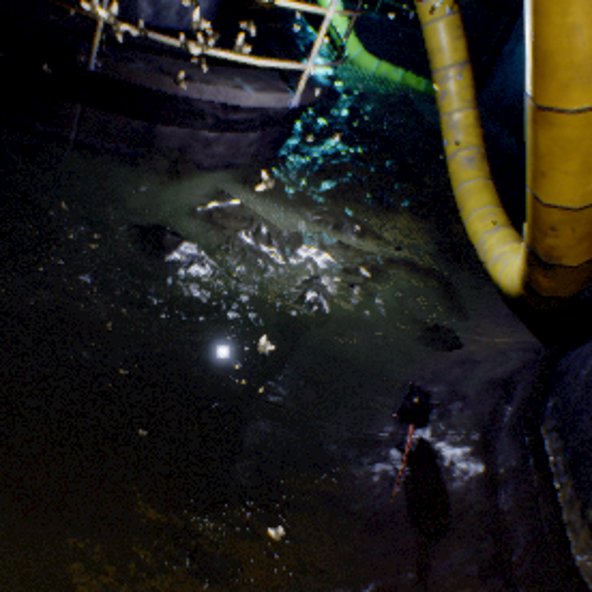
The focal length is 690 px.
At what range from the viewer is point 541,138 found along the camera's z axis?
3132 mm

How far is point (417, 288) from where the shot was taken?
19.1ft

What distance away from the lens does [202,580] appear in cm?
272

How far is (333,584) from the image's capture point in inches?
114

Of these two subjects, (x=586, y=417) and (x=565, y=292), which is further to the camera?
(x=565, y=292)

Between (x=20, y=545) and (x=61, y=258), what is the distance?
85.7 inches

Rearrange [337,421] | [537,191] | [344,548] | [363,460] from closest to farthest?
[344,548], [537,191], [363,460], [337,421]

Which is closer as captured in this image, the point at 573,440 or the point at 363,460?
the point at 573,440

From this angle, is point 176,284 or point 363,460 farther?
point 176,284

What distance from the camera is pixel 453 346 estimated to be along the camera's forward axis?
5023mm

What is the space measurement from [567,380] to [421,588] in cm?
137

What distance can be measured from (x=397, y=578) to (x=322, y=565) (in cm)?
33

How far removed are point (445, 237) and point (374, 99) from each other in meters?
4.47

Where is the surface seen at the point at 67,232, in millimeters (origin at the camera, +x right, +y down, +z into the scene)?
(-1565, -419, 4594)

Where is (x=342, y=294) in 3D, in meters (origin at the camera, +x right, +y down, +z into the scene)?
(0.33, 0.01, 5.21)

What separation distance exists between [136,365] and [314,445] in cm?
111

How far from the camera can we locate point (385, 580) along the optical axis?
9.66 ft

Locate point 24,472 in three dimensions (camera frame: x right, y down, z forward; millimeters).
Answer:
(-1227, 802, 2951)

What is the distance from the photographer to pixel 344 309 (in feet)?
16.7

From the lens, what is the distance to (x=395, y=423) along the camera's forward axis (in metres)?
3.96

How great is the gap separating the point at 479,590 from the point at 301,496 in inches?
35.4

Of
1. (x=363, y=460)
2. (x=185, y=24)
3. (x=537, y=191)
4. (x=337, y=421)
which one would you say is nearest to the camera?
(x=537, y=191)

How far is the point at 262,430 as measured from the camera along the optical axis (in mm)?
3638
